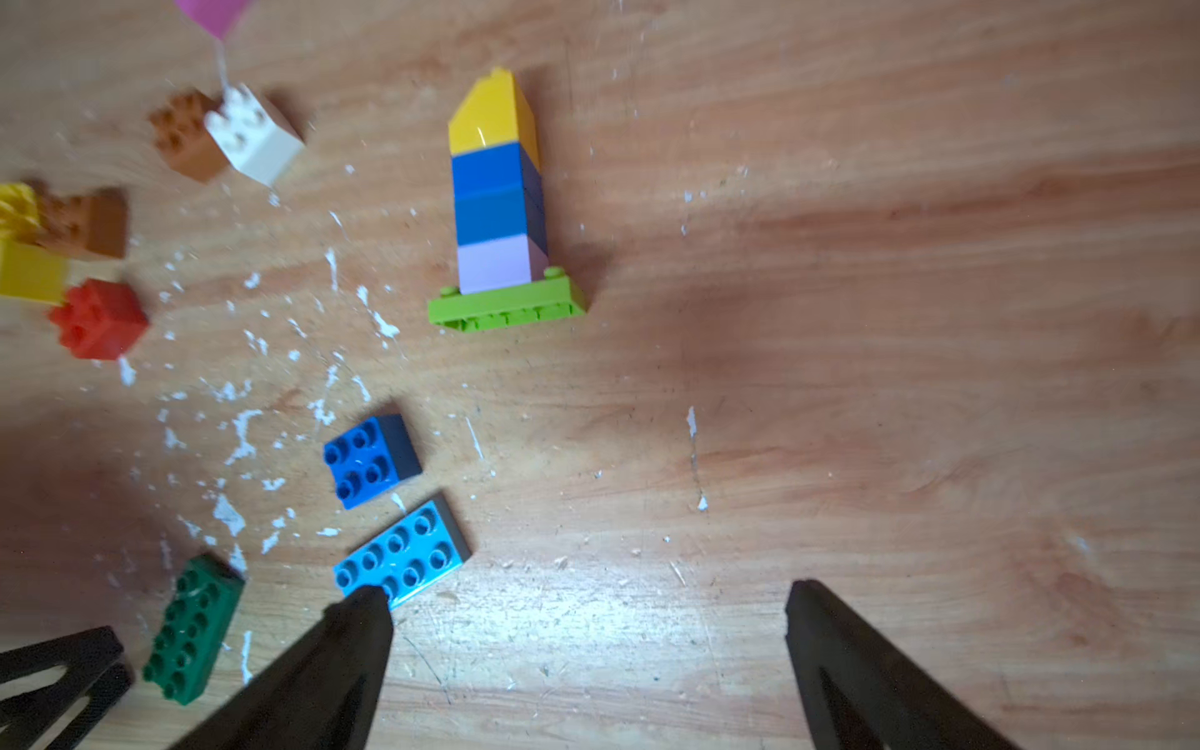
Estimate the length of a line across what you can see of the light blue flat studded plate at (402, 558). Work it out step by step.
True span: about 3.1 cm
Edges: (383, 532), (424, 589)
Span in the image = sqrt((424 - 383)^2 + (589 - 532)^2) = 70 px
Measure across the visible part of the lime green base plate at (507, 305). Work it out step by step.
True span: about 6.6 cm
Edges: (429, 319), (578, 289)
Span in the image = sqrt((578 - 429)^2 + (319 - 289)^2) = 152 px
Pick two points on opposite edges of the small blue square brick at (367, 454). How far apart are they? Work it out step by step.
True span: about 3.2 cm
Edges: (354, 427), (386, 491)
Span in the image = sqrt((386 - 354)^2 + (491 - 427)^2) = 72 px
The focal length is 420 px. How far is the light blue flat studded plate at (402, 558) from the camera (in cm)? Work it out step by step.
Distance = focal length * true span / span in the image = 420 * 3.1 / 70 = 18.6 cm
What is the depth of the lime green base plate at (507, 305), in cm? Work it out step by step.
Distance = focal length * true span / span in the image = 420 * 6.6 / 152 = 18.2 cm
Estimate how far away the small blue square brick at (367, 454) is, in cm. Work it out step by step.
Distance = focal length * true span / span in the image = 420 * 3.2 / 72 = 18.7 cm
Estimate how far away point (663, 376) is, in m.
0.193
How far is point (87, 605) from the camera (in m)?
0.247
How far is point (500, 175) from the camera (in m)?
0.181
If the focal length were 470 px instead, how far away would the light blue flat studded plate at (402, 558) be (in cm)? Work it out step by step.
Distance = focal length * true span / span in the image = 470 * 3.1 / 70 = 20.8 cm
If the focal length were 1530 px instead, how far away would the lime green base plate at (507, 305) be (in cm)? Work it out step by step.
Distance = focal length * true span / span in the image = 1530 * 6.6 / 152 = 66.4 cm
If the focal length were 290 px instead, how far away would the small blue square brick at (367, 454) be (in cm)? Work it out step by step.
Distance = focal length * true span / span in the image = 290 * 3.2 / 72 = 12.9 cm
